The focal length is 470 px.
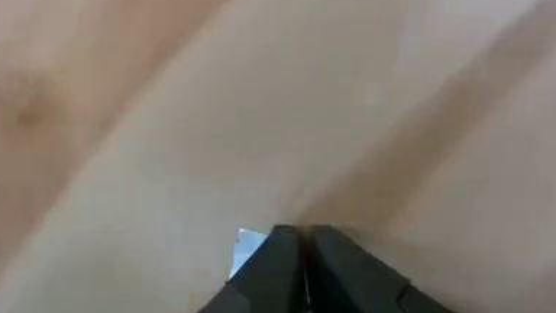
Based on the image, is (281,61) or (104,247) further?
(104,247)

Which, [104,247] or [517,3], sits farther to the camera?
[104,247]

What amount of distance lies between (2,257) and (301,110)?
0.092m

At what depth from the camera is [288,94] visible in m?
0.100

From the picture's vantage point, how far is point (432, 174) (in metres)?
0.102

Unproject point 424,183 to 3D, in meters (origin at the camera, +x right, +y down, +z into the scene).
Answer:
(0.032, 0.006, 0.103)

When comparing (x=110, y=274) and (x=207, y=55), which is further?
(x=110, y=274)

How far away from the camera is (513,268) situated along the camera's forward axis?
10.7cm

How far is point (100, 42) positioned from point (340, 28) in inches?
2.05

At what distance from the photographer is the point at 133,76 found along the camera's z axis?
0.103m

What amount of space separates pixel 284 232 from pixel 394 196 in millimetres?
26

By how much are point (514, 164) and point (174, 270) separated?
0.083 meters

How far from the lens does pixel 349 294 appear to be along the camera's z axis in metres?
0.072

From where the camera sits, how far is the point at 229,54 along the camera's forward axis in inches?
3.91

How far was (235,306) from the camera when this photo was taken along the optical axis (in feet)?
0.220

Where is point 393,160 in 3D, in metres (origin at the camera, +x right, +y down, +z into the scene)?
(0.025, 0.001, 0.102)

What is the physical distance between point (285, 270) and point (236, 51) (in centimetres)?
4.7

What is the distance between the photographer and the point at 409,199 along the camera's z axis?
10.5 cm

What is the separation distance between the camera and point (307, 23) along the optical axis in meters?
0.095

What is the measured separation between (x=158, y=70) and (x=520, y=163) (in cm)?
7.9

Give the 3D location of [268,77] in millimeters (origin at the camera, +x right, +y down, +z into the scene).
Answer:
(-2, -17, 100)
